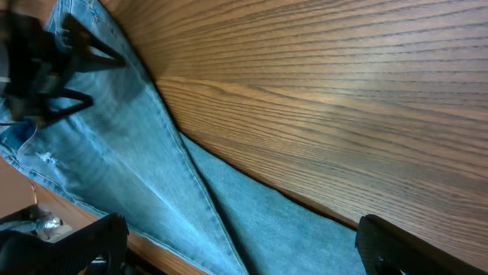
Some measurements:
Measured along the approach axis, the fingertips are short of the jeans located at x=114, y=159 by 0.33 m.
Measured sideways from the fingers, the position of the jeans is 0.24 m to the left.
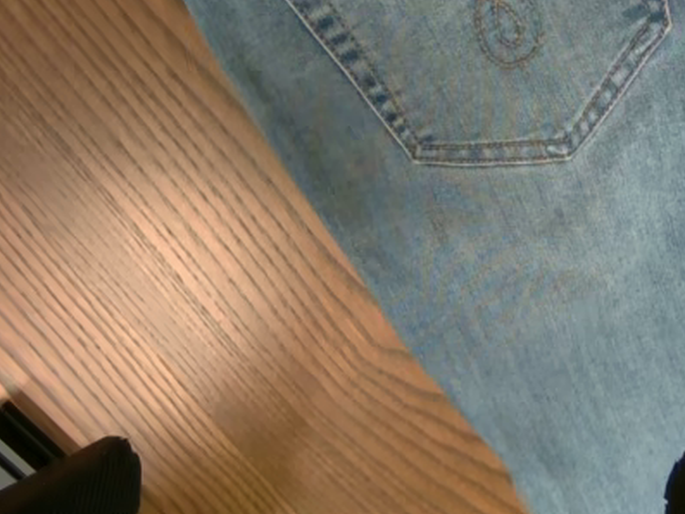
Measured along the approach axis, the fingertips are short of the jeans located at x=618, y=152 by 0.17 m.
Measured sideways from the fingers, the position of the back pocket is 0.03 m to the right.
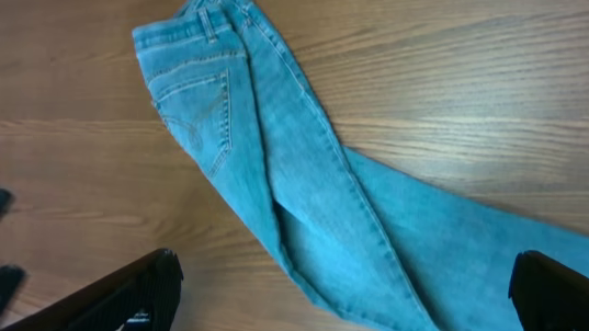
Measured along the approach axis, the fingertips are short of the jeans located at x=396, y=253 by 0.27 m.
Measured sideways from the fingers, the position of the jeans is 0.06 m to the right.
